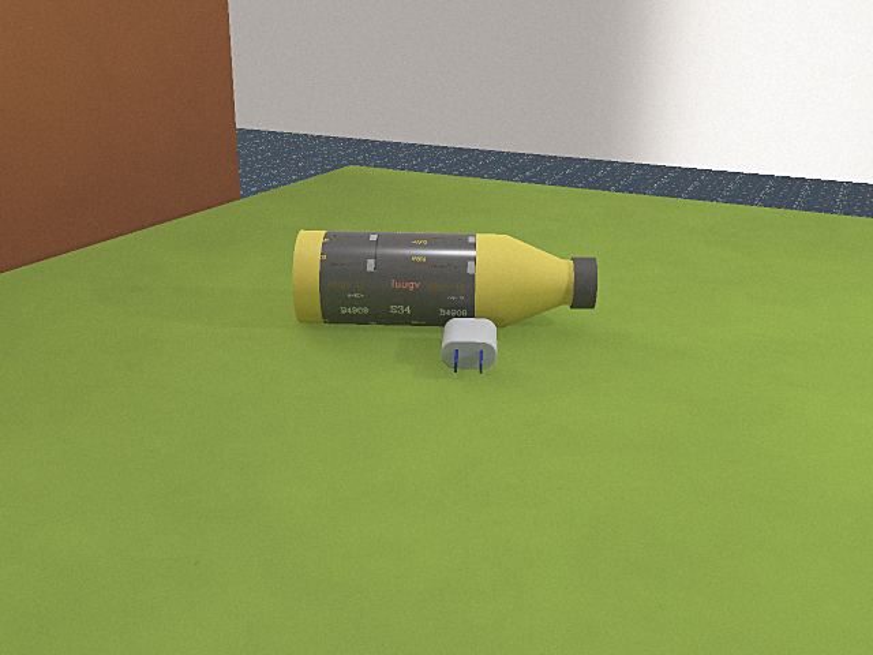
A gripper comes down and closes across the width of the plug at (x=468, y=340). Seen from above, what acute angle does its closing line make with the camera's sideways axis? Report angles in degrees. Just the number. 3
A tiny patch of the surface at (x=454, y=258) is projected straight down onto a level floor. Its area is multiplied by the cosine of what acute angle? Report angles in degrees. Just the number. 46
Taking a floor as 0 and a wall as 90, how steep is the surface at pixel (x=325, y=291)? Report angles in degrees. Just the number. 90
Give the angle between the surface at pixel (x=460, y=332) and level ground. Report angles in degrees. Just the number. 2
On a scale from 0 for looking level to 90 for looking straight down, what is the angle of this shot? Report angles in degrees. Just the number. 20
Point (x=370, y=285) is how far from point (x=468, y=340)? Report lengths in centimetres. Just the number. 7
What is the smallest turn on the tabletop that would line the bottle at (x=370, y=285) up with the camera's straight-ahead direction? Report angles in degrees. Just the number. 88
